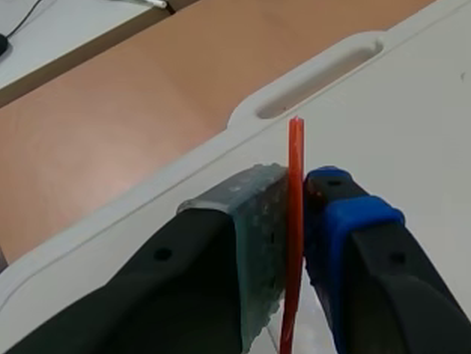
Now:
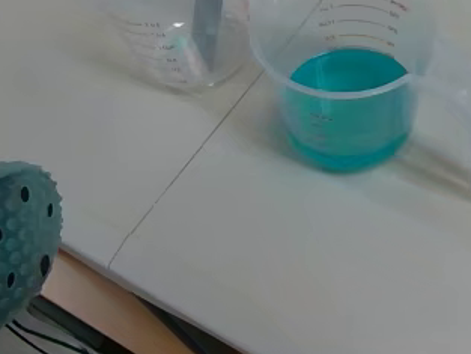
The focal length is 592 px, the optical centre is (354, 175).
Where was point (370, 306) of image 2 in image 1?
out of view
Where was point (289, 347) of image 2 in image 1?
out of view
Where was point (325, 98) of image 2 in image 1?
out of view
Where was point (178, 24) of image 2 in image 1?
out of view
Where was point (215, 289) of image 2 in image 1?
out of view
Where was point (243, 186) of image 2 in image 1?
out of view
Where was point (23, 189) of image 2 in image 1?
on the gripper
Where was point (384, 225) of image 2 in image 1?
out of view
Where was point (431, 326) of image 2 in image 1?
out of view
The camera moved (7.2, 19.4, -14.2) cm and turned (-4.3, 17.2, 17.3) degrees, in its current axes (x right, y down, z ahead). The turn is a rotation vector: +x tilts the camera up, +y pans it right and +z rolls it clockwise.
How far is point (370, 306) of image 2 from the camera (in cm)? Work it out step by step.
In image 1: out of view, so can't triangulate
Depth ≈ 30.8 cm
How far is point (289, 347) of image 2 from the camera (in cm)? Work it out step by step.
In image 1: out of view, so can't triangulate
Depth ≈ 29.9 cm
